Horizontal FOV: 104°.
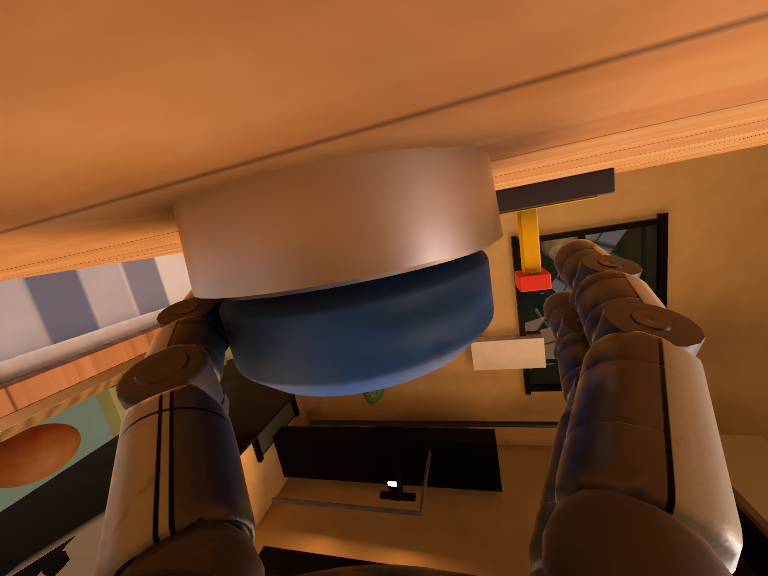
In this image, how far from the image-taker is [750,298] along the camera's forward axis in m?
2.949

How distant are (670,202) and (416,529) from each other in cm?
413.8

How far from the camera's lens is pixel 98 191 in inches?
2.37

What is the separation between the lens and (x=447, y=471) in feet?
11.033

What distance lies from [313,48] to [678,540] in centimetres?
6.2

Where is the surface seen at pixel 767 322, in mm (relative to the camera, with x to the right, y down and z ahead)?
(3783, 340, 2963)

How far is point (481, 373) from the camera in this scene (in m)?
3.824

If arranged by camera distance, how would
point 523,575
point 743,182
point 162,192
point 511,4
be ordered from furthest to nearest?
point 743,182 → point 523,575 → point 162,192 → point 511,4

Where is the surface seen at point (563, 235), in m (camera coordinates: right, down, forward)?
(1.884, -0.551, 3.153)

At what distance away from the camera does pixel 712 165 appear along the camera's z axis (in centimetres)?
277.4

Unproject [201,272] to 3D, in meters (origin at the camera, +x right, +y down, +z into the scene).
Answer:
(-0.052, -0.004, 0.085)

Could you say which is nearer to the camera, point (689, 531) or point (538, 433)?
point (689, 531)

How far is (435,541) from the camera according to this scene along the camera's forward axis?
2962 millimetres

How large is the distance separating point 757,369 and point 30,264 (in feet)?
16.589

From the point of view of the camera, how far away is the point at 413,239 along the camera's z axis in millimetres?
75

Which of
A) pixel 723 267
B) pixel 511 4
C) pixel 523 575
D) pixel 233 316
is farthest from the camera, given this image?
pixel 723 267

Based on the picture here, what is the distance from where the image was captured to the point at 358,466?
3662 mm

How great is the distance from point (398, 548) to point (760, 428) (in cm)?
402.6

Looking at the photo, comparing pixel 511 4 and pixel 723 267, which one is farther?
pixel 723 267

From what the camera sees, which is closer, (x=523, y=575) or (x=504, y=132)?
(x=504, y=132)

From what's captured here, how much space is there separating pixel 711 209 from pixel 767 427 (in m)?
2.445

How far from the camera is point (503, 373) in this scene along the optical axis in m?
3.753

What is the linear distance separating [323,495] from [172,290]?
3.633 metres
